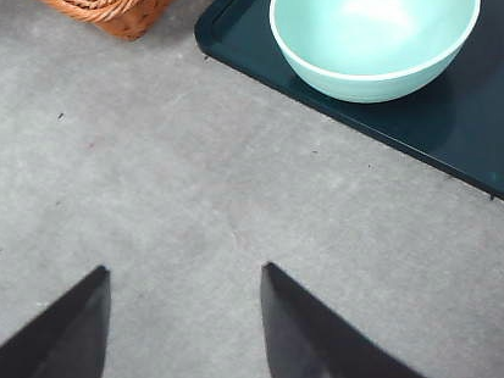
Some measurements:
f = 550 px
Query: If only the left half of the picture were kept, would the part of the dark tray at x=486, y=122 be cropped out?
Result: Yes
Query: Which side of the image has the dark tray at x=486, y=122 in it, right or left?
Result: Right
